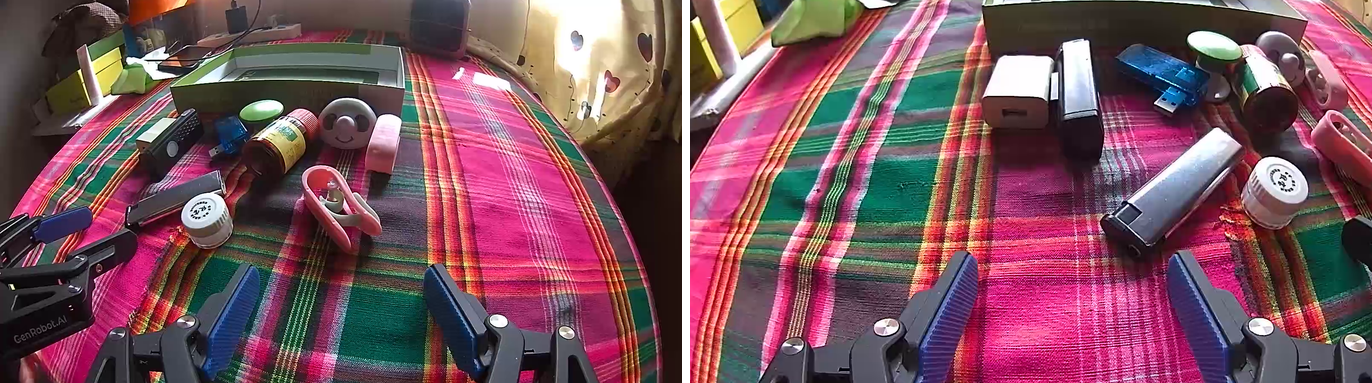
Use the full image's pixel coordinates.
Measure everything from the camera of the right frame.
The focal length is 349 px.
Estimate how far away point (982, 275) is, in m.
0.122
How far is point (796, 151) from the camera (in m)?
0.170
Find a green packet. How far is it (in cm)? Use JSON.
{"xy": [816, 13], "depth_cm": 24.7}
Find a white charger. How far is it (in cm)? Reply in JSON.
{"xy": [1016, 92], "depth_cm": 16.1}
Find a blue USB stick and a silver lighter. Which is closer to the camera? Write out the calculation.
Blue USB stick: pixel (1157, 72), depth ≈ 18.4 cm
Silver lighter: pixel (1176, 187), depth ≈ 13.6 cm
Comparison: 13.6 < 18.4
Closer to the camera: silver lighter
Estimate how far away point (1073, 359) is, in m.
0.101
